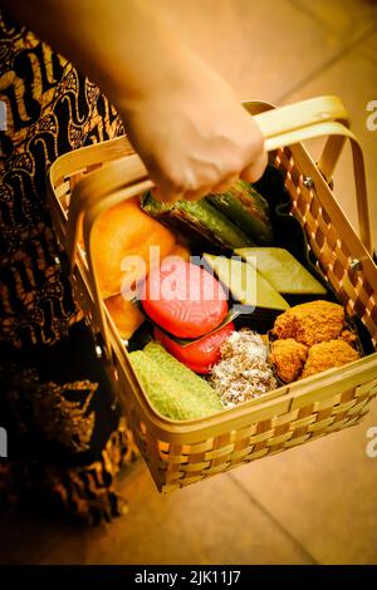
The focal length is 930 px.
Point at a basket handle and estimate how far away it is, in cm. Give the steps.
Position in the image: (274, 134)
Opposite edges: (68, 220), (347, 129)
Size in the image = √((347 − 68)² + (220 − 129)²) = 293 px
Physical size ≈ 18.0 cm
Distance = focal length × physical size / size in the image = 930 × 18.0 / 293 = 57.1 cm
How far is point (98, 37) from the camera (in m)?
0.540
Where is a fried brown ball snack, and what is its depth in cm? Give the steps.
Position in the image: (311, 323)
Opposite edges: (274, 328), (343, 318)
Size in the image = √((343 − 274)² + (328 − 318)²) = 70 px
Physical size ≈ 5.2 cm
Distance = focal length × physical size / size in the image = 930 × 5.2 / 70 = 69.1 cm
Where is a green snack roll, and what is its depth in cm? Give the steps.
Position in the image: (197, 221)
Opposite edges: (142, 200), (253, 242)
Size in the image = √((253 − 142)² + (242 − 200)²) = 119 px
Physical size ≈ 9.3 cm
Distance = focal length × physical size / size in the image = 930 × 9.3 / 119 = 72.7 cm
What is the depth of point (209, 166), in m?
0.552
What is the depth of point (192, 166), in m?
0.549
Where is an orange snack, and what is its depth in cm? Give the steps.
Position in the image: (125, 244)
Opposite edges: (101, 294), (143, 212)
Size in the image = √((143 − 101)² + (294 − 212)²) = 92 px
Physical size ≈ 6.9 cm
Distance = focal length × physical size / size in the image = 930 × 6.9 / 92 = 69.8 cm
